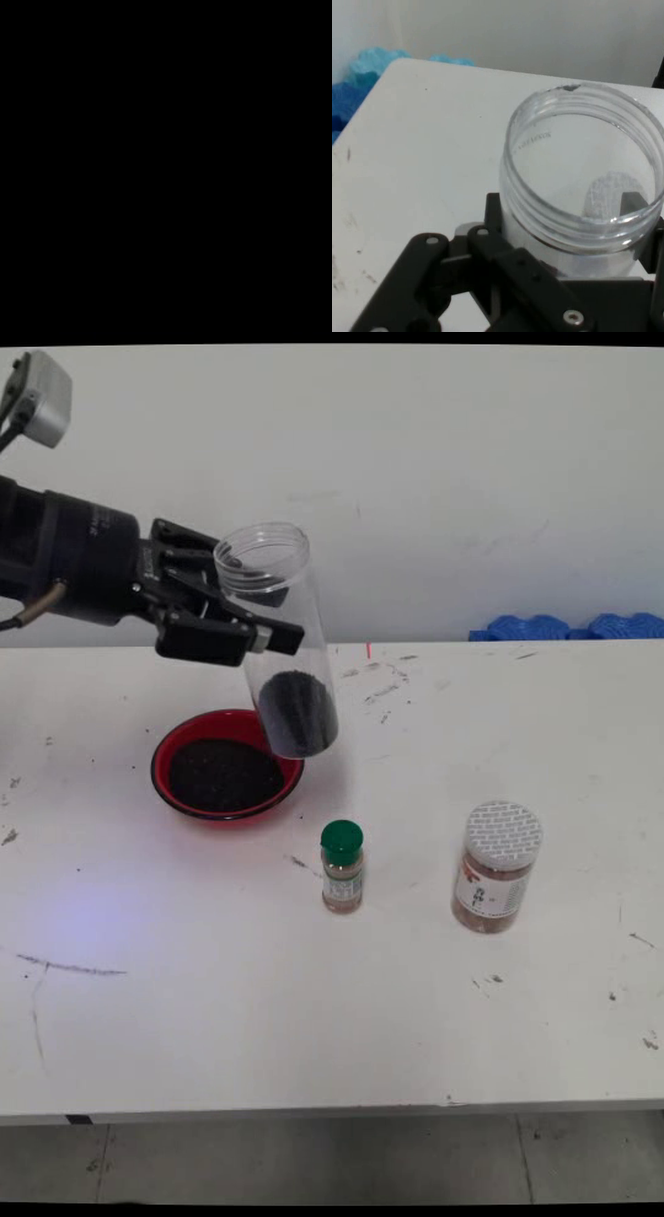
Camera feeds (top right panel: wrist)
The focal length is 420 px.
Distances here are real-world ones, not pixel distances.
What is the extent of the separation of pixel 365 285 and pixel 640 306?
0.440 meters

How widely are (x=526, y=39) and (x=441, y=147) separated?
557mm

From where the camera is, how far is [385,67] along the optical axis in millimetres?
929

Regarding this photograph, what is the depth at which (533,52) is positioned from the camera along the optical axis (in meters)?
1.125

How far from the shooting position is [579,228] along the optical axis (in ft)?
0.461

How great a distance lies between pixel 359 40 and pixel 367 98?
281 millimetres

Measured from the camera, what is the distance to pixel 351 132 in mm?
682

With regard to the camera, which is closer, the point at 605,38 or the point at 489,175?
the point at 489,175

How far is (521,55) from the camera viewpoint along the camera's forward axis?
3.726 feet

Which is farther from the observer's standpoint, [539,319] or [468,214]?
[468,214]

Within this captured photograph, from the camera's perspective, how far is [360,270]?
50.5 centimetres

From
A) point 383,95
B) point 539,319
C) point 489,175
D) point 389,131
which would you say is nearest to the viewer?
point 539,319

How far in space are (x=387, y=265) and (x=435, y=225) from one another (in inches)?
3.16

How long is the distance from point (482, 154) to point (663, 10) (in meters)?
0.677

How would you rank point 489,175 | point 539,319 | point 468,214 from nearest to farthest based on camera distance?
point 539,319 < point 468,214 < point 489,175

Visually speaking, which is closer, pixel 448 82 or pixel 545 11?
pixel 448 82

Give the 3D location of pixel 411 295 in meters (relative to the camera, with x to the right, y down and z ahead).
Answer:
(-0.023, 0.034, 0.110)

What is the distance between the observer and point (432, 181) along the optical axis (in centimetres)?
60.7

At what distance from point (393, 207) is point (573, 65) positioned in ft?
2.467

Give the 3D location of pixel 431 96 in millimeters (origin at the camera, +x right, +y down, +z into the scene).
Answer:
(-120, -126, 755)

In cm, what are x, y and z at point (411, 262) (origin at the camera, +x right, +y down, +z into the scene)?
(-2.6, 2.9, 12.6)

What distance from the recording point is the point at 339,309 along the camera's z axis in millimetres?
470

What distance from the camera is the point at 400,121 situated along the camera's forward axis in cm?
70.3
